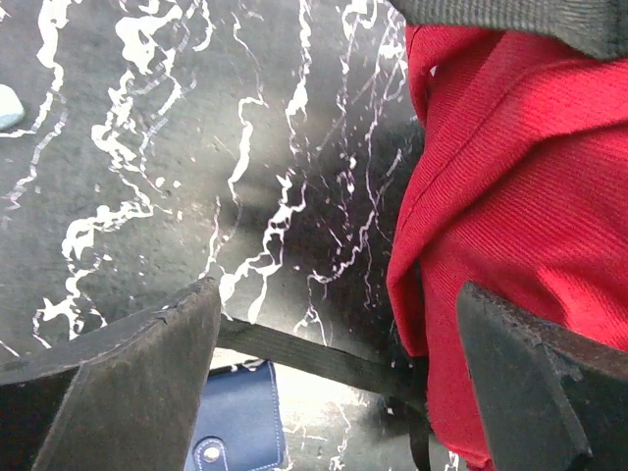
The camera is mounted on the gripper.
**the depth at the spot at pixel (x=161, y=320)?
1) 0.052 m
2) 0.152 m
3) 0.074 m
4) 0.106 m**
4)

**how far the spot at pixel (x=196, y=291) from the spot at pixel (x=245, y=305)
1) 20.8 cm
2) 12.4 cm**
1)

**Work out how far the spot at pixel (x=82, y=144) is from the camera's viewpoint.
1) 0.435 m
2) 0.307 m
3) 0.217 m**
2)

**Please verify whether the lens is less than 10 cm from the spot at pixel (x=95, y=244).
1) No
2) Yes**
1)

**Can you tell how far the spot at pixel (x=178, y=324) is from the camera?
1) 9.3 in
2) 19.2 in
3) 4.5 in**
3)

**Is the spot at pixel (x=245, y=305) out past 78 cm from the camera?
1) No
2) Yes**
1)

